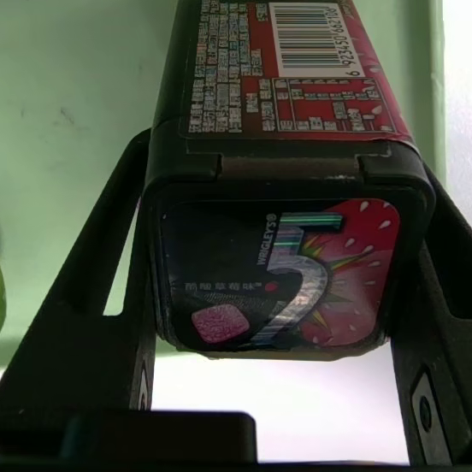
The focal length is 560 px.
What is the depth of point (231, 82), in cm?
10.1
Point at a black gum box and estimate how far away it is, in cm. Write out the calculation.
Location: (288, 197)
Endpoints: (148, 164), (426, 172)
Apparent size = √((426 − 148)² + (172 − 164)²) = 278 px
Real size ≈ 4.3 cm
Distance from the camera = focal length × real size / apparent size = 560 × 4.3 / 278 = 8.7 cm
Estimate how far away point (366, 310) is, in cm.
10.0
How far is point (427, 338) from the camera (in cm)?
8.5
